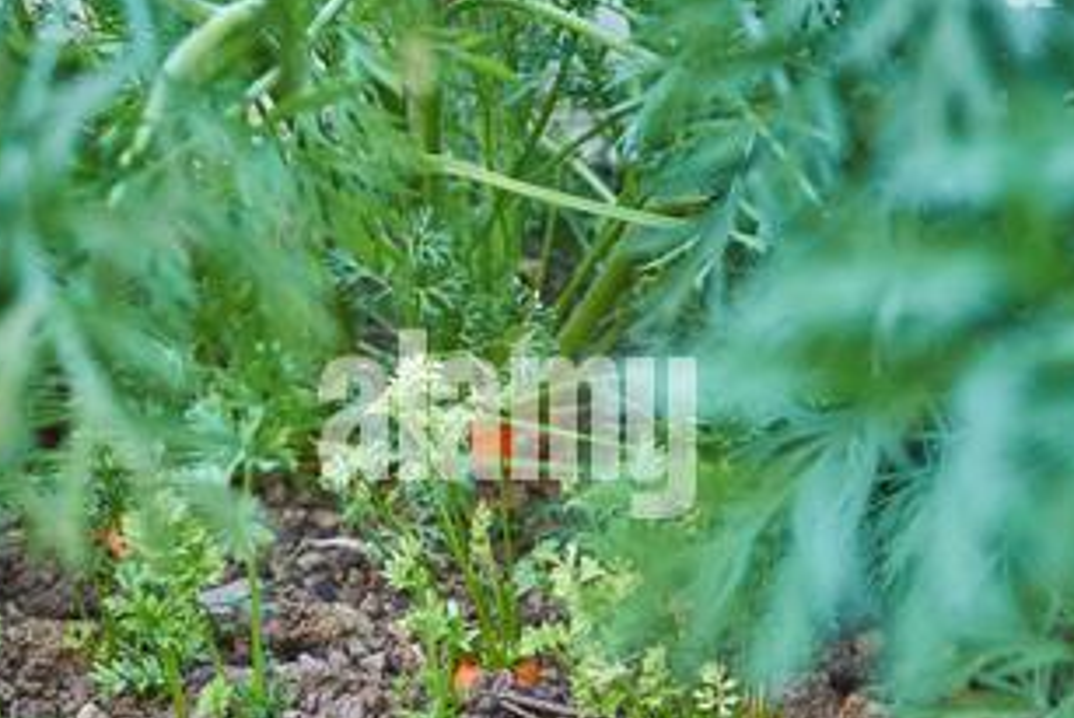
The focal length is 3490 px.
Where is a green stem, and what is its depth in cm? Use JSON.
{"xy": [547, 194], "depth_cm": 128.5}
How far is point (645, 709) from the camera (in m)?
1.251
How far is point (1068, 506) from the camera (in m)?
0.936
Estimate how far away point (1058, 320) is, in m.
0.966
